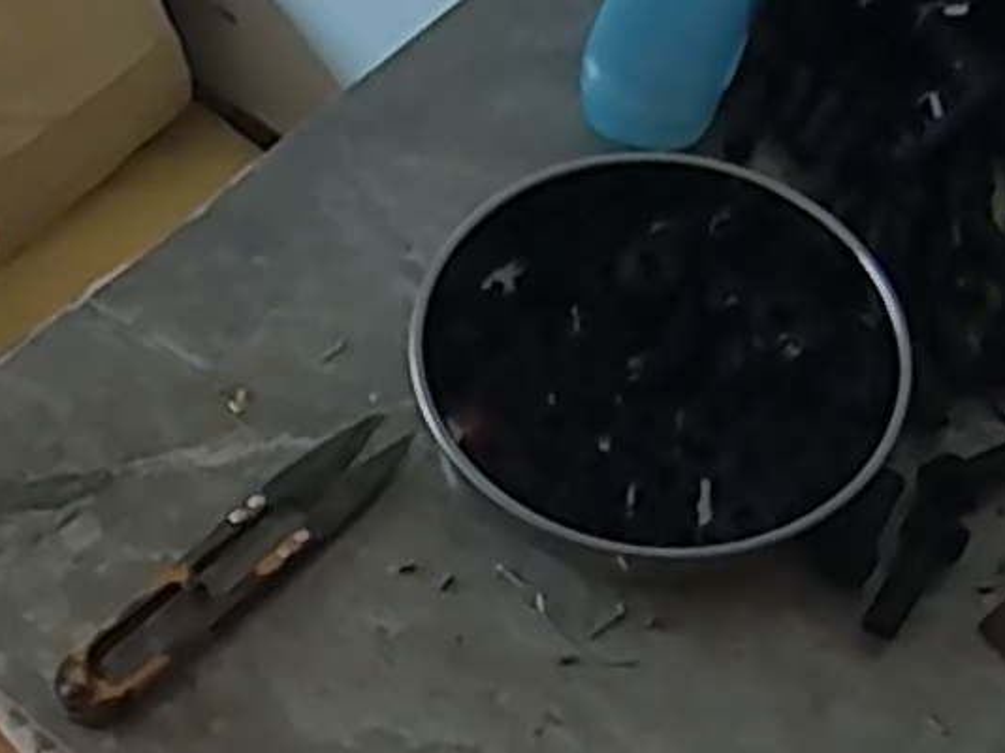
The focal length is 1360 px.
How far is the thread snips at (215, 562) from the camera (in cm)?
37.5
